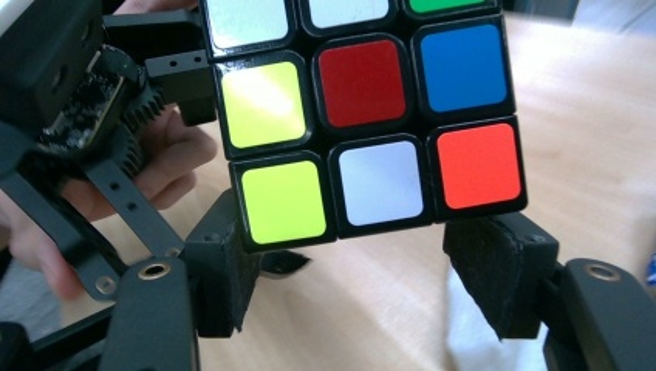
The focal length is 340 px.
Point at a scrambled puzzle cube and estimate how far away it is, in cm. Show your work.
Pixel: (370, 130)
Endpoints: (221, 127), (510, 86)
Size in the image = √((510 − 221)² + (127 − 86)²) = 292 px
Actual size ≈ 5.7 cm
Depth = focal length × actual size ÷ size in the image = 340 × 5.7 ÷ 292 = 6.6 cm
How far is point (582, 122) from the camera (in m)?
0.283
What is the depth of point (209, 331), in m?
0.072
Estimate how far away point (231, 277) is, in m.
0.071
